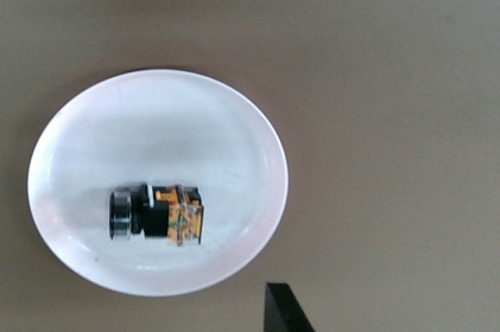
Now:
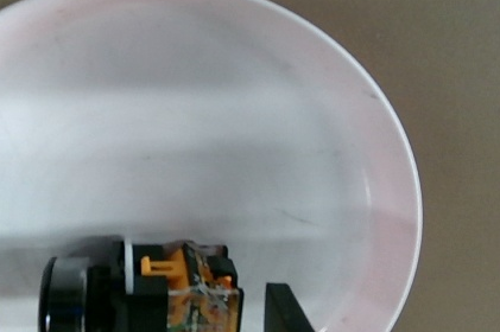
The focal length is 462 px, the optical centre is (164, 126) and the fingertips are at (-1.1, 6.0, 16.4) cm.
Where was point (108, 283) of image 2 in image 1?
[141, 202]
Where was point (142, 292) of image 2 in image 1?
[157, 207]
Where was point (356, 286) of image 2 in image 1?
[261, 208]
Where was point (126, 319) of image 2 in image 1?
[149, 218]
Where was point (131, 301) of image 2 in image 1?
[151, 211]
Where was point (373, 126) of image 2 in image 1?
[267, 135]
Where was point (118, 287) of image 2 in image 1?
[145, 204]
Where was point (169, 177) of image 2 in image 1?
[169, 153]
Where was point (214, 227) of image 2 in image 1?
[191, 177]
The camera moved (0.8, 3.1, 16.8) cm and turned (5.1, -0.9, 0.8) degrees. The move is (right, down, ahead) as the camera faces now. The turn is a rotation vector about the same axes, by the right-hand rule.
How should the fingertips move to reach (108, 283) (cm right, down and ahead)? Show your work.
Match in image 1: (141, 202)
Lens distortion: small
With the camera's turn undone = (141, 202) rotated by (-5.1, 0.9, -0.8) degrees = (149, 245)
Parallax in x = 149 - 108 = 41 px
Pixels from centre = 149 - 164 = -15 px
Depth = (focal length * move right - pixels from centre * move ahead) / parallax = (462 * 0.8 - (-15) * 16.8) / 41 = (369.6 - (-252)) / 41 = 621.6 / 41 = 15.2 cm
Right of the camera = (x - centre x) * depth / focal length = (108 - 164) * 15.2 / 462 = -1.8 cm
Down from the camera = (y - centre y) * depth / focal length = (283 - 126) * 15.2 / 462 = 5.2 cm
From the fingertips = (right, down, depth) - fingertips = (-1.8, 5.2, 15.2) - (-1.1, 6.0, 16.4) = (-0.7, -0.8, -1.2) cm
Between the fingers? yes
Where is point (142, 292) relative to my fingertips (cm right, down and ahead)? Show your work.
Match in image 1: (157, 207)
Lens distortion: small
With the camera's turn undone = (157, 207) rotated by (-5.1, 0.9, -0.8) degrees = (166, 250)
Parallax in y = 250 - 292 = -42 px
Pixels from centre = 250 - 126 = 124 px
Depth = (focal length * move down - pixels from centre * move ahead) / parallax = (462 * 3.1 - 124 * 16.8) / (-42) = (1432.2 - 2083.2) / (-42) = -651 / (-42) = 15.5 cm
Right of the camera = (x - centre x) * depth / focal length = (142 - 164) * 15.5 / 462 = -0.7 cm
Down from the camera = (y - centre y) * depth / focal length = (292 - 126) * 15.5 / 462 = 5.6 cm
From the fingertips = (right, down, depth) - fingertips = (-0.7, 5.6, 15.5) - (-1.1, 6.0, 16.4) = (0.4, -0.4, -0.9) cm
Between the fingers? yes
